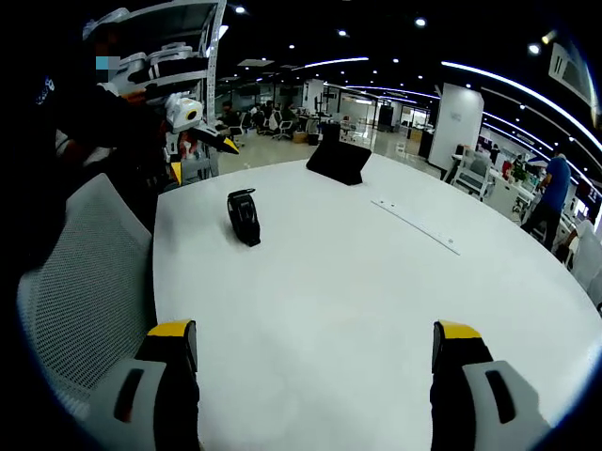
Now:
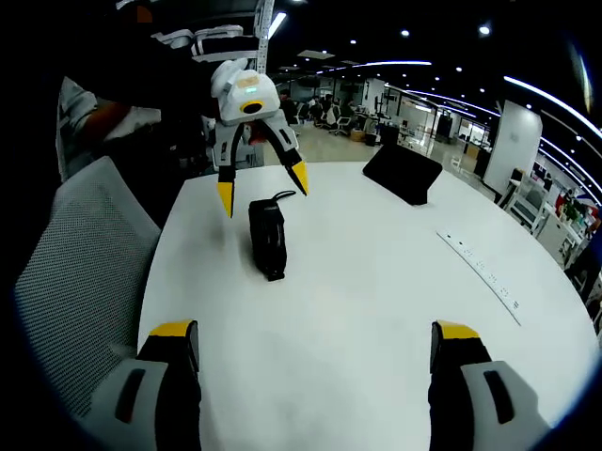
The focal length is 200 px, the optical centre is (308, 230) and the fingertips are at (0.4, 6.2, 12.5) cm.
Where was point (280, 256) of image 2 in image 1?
[255, 228]
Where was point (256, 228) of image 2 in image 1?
[236, 211]
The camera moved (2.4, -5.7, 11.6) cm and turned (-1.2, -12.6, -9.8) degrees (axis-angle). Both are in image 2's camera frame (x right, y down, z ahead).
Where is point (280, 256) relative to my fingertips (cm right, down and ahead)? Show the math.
In image 1: (255, 228)
Lens distortion: small
Corrected for the turn = (255, 228) rotated by (1.2, 12.6, 9.8) degrees = (301, 219)
Disparity in y = 219 − 256 = -37 px
Pixels from centre = 219 − 230 = -11 px
Depth = (focal length × move down − pixels from centre × move ahead) / disparity = (200 × (-5.7) − (-11) × 11.6) / (-37) = (-1140 − (-127.6)) / (-37) = -1012.4 / (-37) = 27.4 cm
Right of the camera = (x − centre x) × depth / focal length = (280 − 308) × 27.4 / 200 = -3.8 cm
Down from the camera = (y − centre y) × depth / focal length = (256 − 230) × 27.4 / 200 = 3.6 cm
From the fingertips = (right, down, depth) − fingertips = (-3.8, 3.6, 27.4) − (0.4, 6.2, 12.5) = (-4.2, -2.6, 14.9) cm
Would closing now pinch that exact spot? no
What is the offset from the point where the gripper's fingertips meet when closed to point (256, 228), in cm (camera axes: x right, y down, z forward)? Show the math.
In image 1: (236, 211)
Lens distortion: too large to triangulate
Depth ≈ 25.7 cm
Right of the camera = (x − centre x) × depth / focal length = (256 − 308) × 25.7 / 200 = -6.7 cm
Down from the camera = (y − centre y) × depth / focal length = (228 − 230) × 25.7 / 200 = -0.3 cm
From the fingertips = (right, down, depth) − fingertips = (-6.7, -0.3, 25.7) − (0.4, 6.2, 12.5) = (-7.1, -6.5, 13.2) cm
Would closing now pinch that exact spot? no
